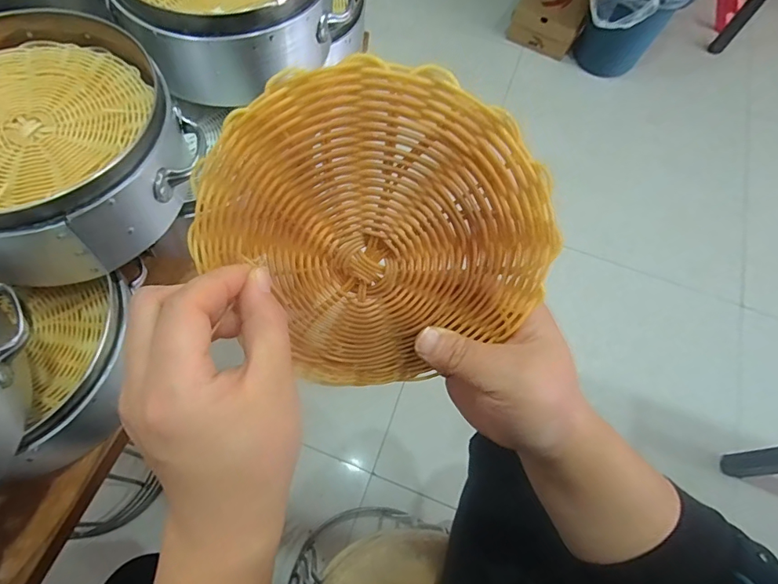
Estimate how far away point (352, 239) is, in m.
0.22
